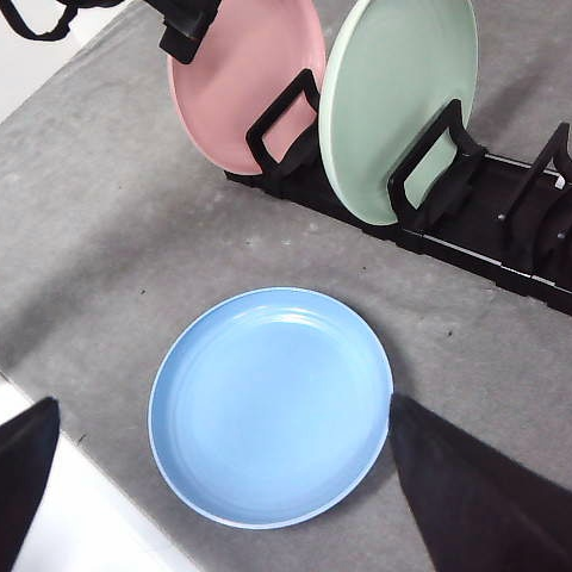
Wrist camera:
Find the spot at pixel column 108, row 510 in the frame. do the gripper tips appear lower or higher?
Higher
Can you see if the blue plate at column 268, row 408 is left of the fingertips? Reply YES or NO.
NO
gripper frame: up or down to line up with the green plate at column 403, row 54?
Up
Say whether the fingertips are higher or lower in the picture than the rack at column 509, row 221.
Lower
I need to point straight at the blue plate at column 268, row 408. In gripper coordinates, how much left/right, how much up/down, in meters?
Right by 0.036 m; down by 0.179 m
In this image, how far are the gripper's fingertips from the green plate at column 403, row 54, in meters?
0.398 m
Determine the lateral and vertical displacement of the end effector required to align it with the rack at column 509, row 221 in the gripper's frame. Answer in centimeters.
Right by 20.5 cm; down by 2.6 cm
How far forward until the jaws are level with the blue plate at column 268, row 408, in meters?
0.266 m
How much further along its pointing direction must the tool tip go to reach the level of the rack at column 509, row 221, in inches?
10.8 in
